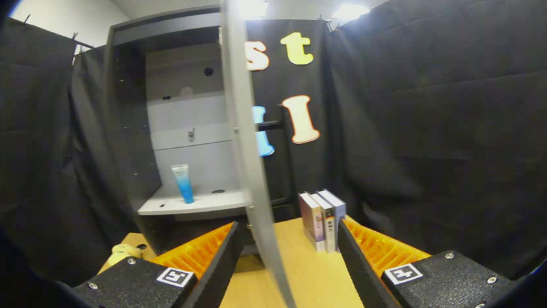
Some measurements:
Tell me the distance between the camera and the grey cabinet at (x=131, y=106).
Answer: 56.9 centimetres
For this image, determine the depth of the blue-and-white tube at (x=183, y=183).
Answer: 57.0 centimetres
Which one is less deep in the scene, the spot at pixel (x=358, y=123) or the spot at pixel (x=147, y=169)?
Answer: the spot at pixel (x=147, y=169)
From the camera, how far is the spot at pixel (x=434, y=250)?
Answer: 78.7 centimetres
